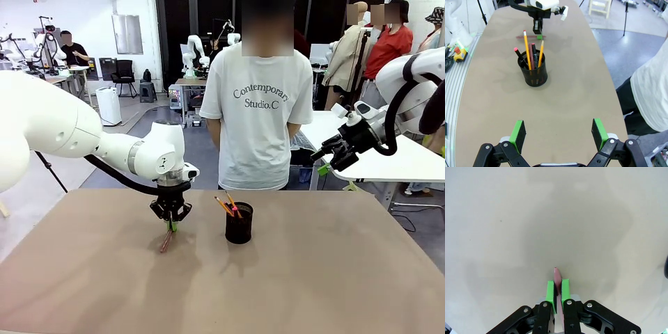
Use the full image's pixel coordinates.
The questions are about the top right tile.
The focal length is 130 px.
farther from camera (pixel (x=644, y=38) vs the yellow pencil at (x=527, y=49)): Pixel (x=644, y=38)
camera range to the pen holder at (x=534, y=71): 14.2 inches
pixel (x=620, y=26) depth value: 85.0 inches
camera range to pixel (x=460, y=8): 27.5 inches
Euclidean distance the yellow pencil at (x=527, y=49) to the pen holder at (x=534, y=71): 2.8 inches
